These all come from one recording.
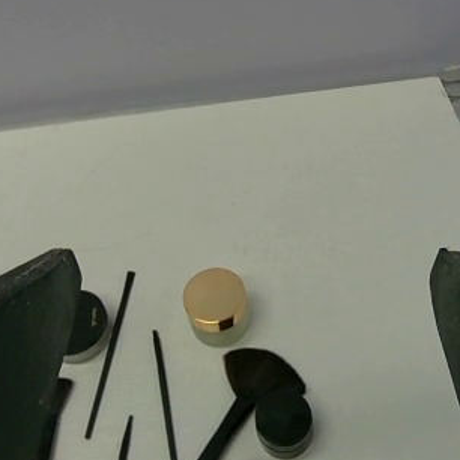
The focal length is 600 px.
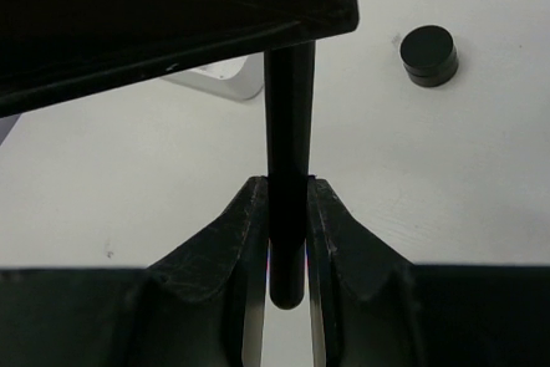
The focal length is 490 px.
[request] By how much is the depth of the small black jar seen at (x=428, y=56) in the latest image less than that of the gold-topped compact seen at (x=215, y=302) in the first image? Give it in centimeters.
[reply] 10.3 centimeters
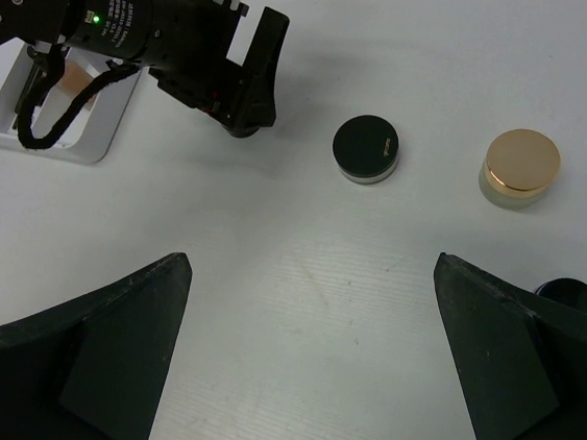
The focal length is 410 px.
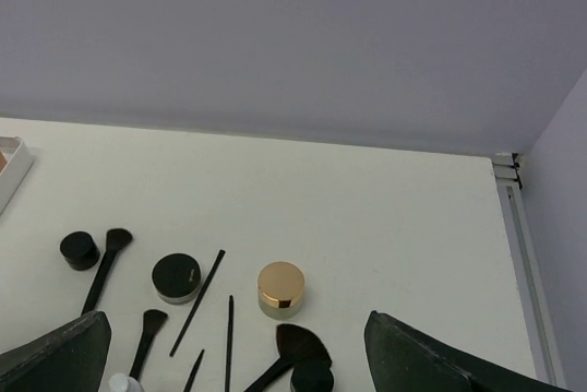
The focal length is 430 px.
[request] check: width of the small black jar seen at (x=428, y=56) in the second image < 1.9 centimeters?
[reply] No
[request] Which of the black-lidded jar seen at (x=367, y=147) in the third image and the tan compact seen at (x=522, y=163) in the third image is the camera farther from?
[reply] The black-lidded jar
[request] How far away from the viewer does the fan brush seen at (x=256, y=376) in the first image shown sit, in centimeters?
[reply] 50.7 centimeters
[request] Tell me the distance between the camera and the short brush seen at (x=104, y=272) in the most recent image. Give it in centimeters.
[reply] 57.1 centimeters
